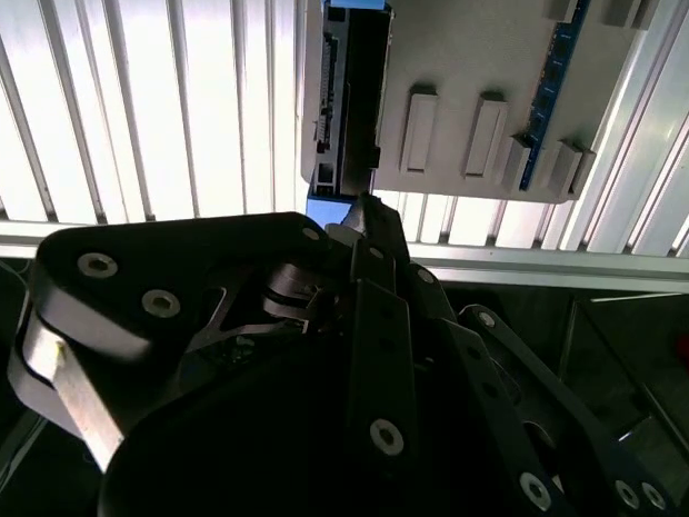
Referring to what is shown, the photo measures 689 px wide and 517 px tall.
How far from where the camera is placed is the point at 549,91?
10.86 inches

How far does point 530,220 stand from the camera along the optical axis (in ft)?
1.160

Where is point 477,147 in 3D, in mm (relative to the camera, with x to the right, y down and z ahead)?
(92, -77, 305)

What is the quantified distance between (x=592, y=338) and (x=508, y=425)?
56.40 inches

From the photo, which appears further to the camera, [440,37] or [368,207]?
[440,37]

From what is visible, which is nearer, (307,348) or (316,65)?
(307,348)

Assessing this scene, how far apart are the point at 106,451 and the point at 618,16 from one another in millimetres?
324

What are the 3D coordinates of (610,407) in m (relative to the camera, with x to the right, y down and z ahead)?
(0.892, 0.499, 1.468)

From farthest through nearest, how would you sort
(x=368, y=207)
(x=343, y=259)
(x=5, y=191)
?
(x=5, y=191)
(x=368, y=207)
(x=343, y=259)

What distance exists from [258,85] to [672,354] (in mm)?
1619

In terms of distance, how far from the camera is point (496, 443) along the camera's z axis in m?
0.070

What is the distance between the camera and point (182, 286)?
0.261ft

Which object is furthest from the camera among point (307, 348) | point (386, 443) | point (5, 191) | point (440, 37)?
point (5, 191)

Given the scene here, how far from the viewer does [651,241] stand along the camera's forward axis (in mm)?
365

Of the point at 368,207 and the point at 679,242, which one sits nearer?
the point at 368,207

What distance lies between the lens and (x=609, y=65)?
28.3 cm

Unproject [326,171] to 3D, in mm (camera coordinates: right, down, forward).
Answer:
(-7, -33, 169)

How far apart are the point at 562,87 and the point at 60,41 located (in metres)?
0.332

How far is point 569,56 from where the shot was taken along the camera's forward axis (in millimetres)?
257

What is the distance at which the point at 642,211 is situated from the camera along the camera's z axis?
0.349m

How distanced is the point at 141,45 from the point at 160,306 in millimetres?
275

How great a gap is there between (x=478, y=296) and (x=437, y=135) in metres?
1.115

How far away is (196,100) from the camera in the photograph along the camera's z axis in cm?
30.3
